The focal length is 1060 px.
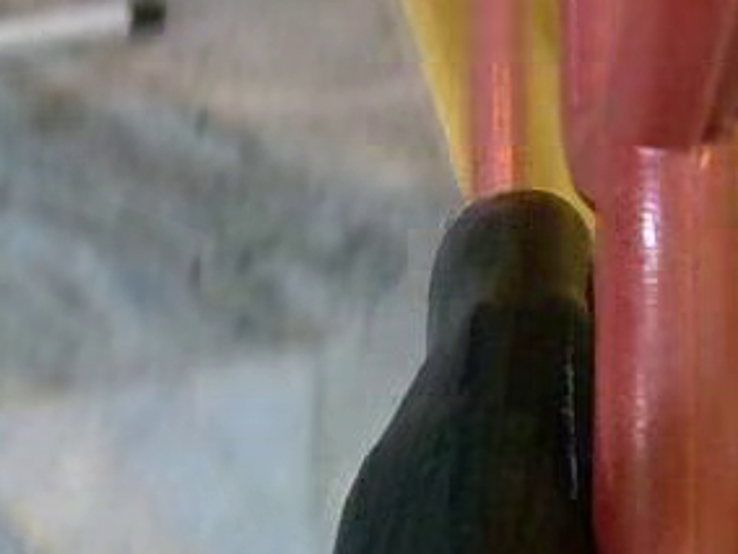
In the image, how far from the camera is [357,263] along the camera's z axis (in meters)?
0.80

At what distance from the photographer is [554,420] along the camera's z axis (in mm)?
66

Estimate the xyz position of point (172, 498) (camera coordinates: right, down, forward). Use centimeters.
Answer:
(-12.8, 14.7, 75.5)

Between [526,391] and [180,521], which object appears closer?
[526,391]

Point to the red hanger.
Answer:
(666, 32)

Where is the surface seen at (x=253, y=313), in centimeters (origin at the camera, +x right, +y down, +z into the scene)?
(-8.1, 2.5, 79.6)

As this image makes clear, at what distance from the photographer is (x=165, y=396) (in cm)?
78.2

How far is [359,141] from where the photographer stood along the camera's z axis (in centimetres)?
83.4

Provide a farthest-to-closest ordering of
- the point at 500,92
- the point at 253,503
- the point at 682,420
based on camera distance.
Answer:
the point at 253,503
the point at 500,92
the point at 682,420

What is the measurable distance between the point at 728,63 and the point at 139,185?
0.82 metres

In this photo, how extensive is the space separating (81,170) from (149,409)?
8.04 inches

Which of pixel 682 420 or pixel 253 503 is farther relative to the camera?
pixel 253 503

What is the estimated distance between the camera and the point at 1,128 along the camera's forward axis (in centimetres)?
88.2

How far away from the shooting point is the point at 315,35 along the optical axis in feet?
2.86

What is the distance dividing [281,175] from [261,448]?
0.688 ft

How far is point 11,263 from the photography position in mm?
838

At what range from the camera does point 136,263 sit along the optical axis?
82.3cm

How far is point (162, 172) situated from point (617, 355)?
2.660 feet
